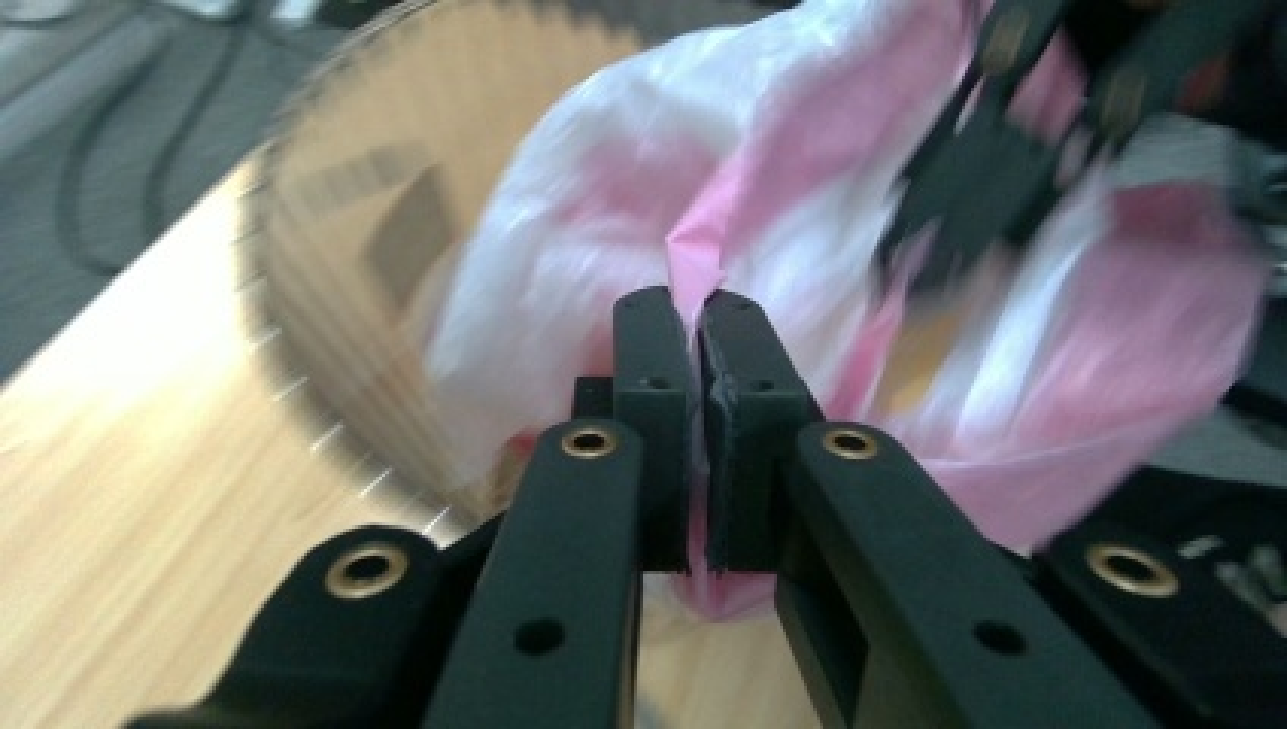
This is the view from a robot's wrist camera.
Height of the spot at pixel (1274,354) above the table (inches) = 0.8
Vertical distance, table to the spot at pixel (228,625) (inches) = 0.0
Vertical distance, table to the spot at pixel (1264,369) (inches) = 0.8
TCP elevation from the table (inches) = 11.0
